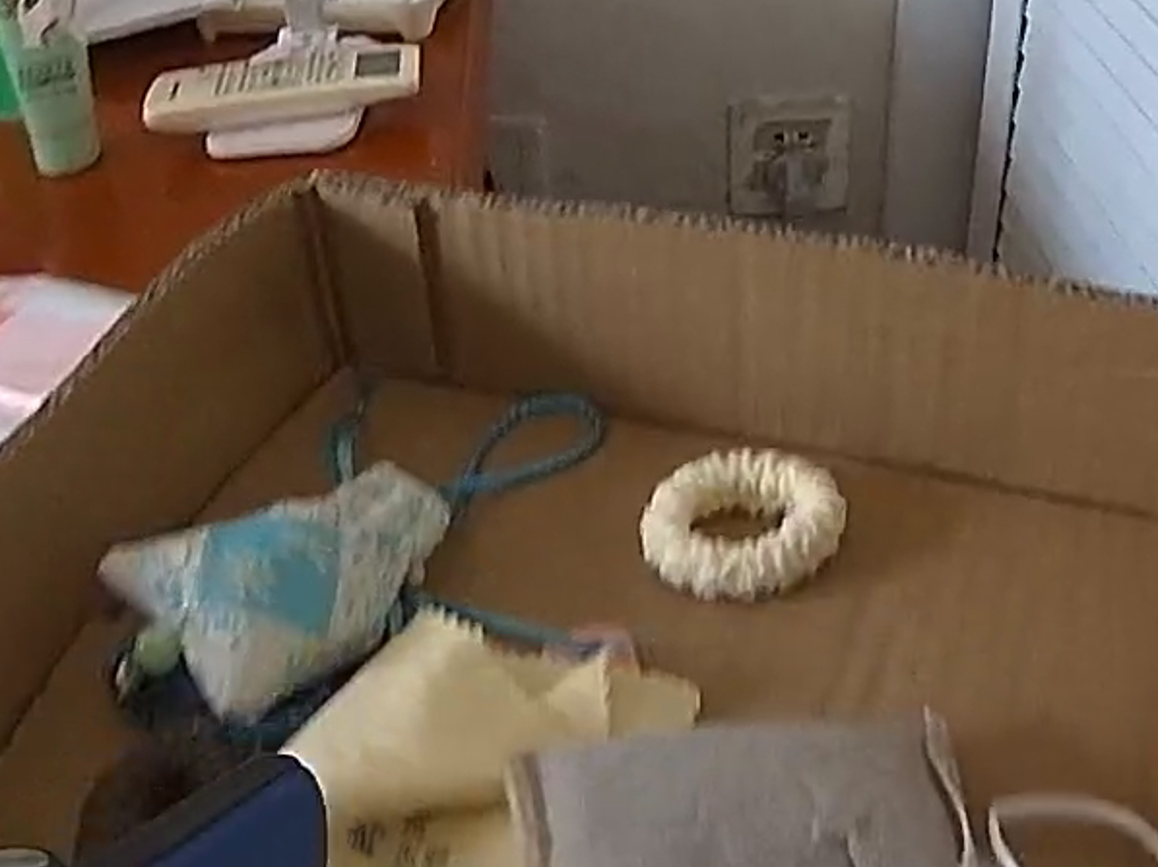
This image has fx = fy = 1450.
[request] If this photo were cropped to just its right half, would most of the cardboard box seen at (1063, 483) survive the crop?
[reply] Yes.
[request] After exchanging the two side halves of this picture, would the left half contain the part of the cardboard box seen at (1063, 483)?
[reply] Yes.
